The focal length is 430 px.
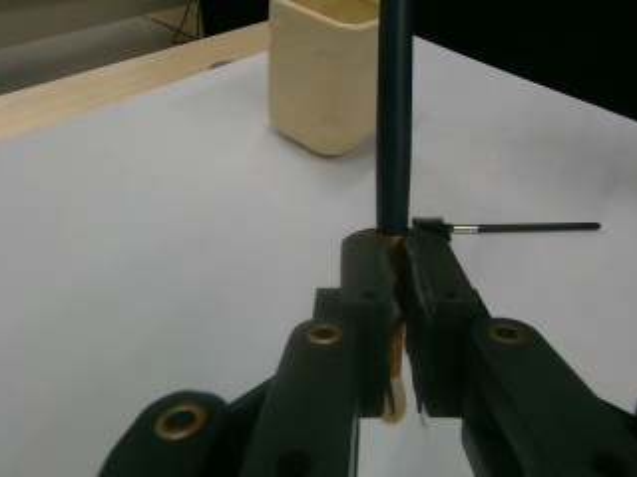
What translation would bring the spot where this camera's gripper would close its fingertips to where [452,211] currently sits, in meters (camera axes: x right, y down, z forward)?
(0.088, -0.029, 0.221)

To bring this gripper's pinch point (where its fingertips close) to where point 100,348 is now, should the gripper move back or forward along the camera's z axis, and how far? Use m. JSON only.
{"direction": "forward", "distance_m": 0.112}

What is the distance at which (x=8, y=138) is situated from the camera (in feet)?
1.10

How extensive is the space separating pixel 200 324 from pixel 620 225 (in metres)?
0.34

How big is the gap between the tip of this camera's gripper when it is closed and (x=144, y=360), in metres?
0.16

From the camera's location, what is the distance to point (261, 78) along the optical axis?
45.1 cm

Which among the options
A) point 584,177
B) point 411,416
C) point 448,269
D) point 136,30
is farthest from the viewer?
point 136,30

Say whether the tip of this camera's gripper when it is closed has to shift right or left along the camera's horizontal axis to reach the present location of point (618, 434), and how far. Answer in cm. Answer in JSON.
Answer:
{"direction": "right", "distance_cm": 1.7}

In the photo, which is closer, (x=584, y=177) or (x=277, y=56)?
(x=277, y=56)

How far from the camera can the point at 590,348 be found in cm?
25.3

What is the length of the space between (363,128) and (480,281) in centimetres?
16.1

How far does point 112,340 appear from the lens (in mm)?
228

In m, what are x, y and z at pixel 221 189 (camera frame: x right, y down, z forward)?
(-0.069, -0.035, 0.321)

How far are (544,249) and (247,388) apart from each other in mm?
237

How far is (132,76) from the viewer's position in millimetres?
457

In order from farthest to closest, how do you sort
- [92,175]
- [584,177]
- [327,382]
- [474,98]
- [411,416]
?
[474,98] > [584,177] > [92,175] > [411,416] > [327,382]

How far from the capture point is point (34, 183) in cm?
30.3

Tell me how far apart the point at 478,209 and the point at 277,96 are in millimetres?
184

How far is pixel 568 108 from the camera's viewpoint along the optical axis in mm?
496

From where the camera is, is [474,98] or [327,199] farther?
[474,98]

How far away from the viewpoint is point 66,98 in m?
0.41

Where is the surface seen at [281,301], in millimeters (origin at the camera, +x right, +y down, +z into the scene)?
(-21, 37, 256)

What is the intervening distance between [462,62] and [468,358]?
0.57m

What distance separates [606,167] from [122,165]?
1.441 feet

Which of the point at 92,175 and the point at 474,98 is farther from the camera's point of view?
the point at 474,98

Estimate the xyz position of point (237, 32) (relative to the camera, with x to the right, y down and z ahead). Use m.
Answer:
(-0.106, -0.275, 0.583)

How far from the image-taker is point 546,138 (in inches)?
17.18
